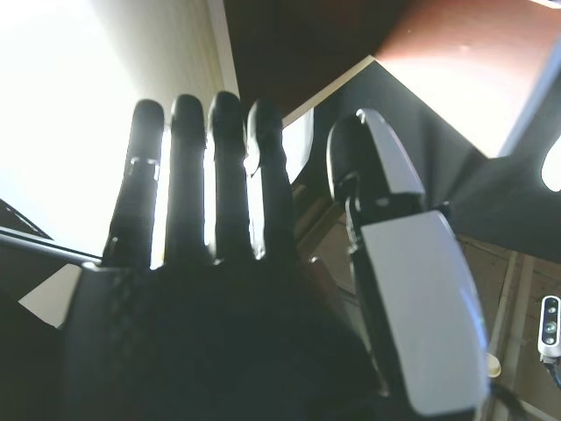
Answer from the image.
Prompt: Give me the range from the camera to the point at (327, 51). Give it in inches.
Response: The depth is 11.9 in.

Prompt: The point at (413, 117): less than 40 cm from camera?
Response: No

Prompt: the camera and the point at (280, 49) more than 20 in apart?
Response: No

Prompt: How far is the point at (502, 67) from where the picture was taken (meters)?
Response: About 0.232 m.

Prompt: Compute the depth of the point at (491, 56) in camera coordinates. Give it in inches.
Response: The point at (491, 56) sits about 9.4 in away.

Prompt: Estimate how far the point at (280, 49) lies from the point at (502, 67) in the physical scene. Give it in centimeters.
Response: Estimated: 19.1 cm.

